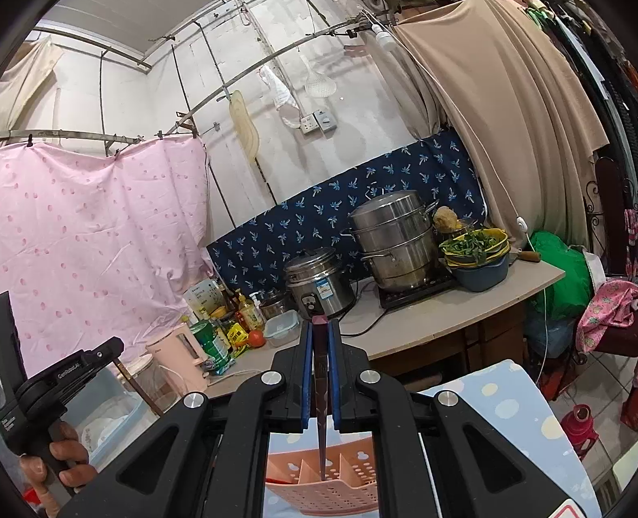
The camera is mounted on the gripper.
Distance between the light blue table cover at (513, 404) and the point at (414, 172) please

about 1008 mm

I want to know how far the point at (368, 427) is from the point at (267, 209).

about 1330 mm

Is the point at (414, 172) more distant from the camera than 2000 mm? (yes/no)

no

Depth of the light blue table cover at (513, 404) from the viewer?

about 296 mm

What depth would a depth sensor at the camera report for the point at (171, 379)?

about 650 mm

